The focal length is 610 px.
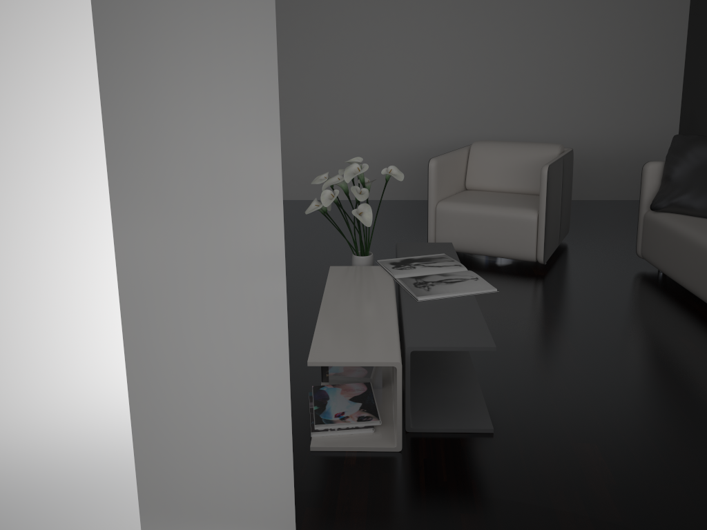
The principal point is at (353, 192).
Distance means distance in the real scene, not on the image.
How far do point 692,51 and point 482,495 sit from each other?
8.19m

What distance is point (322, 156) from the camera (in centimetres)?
584

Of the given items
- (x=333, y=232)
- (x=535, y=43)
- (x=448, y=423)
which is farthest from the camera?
(x=535, y=43)

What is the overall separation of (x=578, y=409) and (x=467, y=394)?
40 centimetres

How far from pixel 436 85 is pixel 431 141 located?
0.52 metres

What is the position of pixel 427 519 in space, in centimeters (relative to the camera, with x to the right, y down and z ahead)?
(20, 90, 167)

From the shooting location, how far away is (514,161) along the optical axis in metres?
4.25

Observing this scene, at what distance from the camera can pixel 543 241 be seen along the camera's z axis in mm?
3631

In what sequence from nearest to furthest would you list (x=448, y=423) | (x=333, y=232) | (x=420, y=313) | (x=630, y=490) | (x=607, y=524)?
1. (x=607, y=524)
2. (x=630, y=490)
3. (x=448, y=423)
4. (x=420, y=313)
5. (x=333, y=232)

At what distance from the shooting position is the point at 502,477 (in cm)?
184

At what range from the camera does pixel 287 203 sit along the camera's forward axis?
19.0 feet

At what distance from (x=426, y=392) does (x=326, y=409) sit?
1.34ft

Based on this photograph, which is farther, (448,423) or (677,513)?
(448,423)

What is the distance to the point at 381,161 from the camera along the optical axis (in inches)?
229

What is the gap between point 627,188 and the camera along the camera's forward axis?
5678 millimetres

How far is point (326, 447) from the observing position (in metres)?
1.98

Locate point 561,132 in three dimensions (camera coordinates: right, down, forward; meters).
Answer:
(1.93, -0.55, 5.62)

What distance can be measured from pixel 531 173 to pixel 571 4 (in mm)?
2094

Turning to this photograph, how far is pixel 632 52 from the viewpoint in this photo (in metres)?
5.44

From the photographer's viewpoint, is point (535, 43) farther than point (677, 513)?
Yes

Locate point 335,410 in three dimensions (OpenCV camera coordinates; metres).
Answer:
(-0.06, 0.76, 2.13)

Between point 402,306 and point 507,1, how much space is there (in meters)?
3.94

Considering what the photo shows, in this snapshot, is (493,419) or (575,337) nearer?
(493,419)
